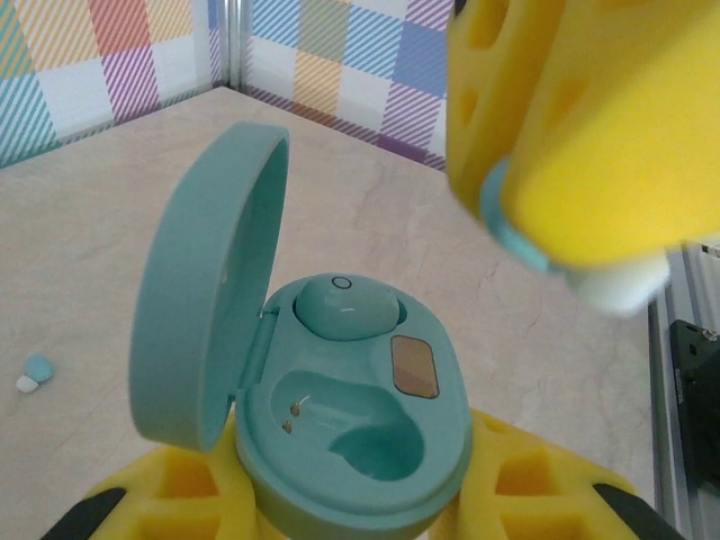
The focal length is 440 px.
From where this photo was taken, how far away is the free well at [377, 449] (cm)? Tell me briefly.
The z-distance from the camera to the free well at [377, 449] is 7.3 cm.
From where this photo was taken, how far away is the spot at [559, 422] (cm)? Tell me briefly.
The z-distance from the camera to the spot at [559, 422] is 36.6 cm.
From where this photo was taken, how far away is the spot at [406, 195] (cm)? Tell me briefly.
The z-distance from the camera to the spot at [406, 195] is 59.5 cm.
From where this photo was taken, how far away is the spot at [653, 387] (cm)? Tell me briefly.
The z-distance from the camera to the spot at [653, 387] is 41.4 cm.
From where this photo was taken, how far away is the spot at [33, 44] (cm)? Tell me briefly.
The z-distance from the camera to the spot at [33, 44] is 49.4 cm.
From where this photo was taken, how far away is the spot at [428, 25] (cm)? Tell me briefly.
The z-distance from the camera to the spot at [428, 25] is 63.6 cm.
